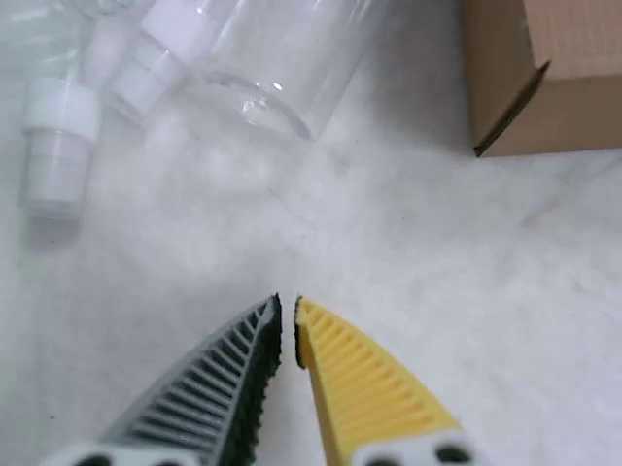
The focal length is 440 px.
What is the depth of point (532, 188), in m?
0.167
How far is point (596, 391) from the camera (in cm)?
15.3
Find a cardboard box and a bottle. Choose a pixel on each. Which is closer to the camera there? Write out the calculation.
Cardboard box: pixel (519, 94), depth: about 12.4 cm
Bottle: pixel (44, 34), depth: about 18.9 cm
Comparison: 12.4 < 18.9
Closer to the camera: cardboard box
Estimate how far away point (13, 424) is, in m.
0.166
